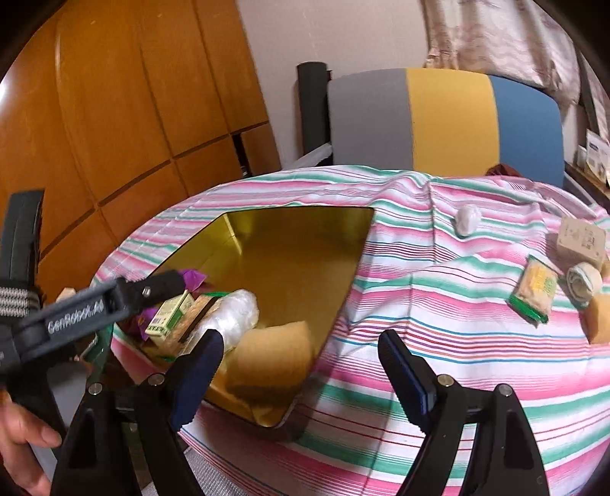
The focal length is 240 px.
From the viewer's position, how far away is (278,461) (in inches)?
5.12

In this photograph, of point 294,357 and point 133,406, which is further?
point 294,357

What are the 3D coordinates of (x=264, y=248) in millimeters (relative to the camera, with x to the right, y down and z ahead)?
(-55, -29, 370)

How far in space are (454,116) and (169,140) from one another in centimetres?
115.3

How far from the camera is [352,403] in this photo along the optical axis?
15.5 centimetres

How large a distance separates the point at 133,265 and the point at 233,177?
2.688ft

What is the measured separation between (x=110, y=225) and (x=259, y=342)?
2.667 feet

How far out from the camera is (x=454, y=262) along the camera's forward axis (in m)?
0.226

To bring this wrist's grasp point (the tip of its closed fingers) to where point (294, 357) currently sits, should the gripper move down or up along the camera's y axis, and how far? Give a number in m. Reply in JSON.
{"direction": "down", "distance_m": 0.029}

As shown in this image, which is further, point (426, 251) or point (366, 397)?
point (426, 251)

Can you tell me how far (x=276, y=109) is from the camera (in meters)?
1.222

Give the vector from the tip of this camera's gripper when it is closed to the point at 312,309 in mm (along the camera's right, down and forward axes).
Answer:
(12, 10, 122)

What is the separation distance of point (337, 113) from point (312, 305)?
0.974 meters

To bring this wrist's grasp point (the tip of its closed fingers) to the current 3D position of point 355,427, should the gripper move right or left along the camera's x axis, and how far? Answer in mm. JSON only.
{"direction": "right", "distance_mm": 40}

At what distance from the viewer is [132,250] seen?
53.9cm

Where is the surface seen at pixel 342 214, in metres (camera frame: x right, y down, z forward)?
(0.059, -0.072, 0.314)

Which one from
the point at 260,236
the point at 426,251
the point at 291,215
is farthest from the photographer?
the point at 260,236

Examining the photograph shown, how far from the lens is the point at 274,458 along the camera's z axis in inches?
5.22

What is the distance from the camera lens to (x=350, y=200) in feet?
1.415

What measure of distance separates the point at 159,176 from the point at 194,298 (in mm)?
741

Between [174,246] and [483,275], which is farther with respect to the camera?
[174,246]

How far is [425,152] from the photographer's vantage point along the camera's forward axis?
0.759 m

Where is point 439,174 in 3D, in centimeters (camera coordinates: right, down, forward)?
(56.5, -37.2, 76.7)

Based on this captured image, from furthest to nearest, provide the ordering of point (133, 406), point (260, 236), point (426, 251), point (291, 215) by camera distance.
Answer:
point (260, 236) → point (291, 215) → point (426, 251) → point (133, 406)

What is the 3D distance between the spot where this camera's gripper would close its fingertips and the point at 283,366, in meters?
0.045

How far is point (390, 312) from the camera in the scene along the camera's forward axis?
20.6cm

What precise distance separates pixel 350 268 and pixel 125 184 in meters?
0.848
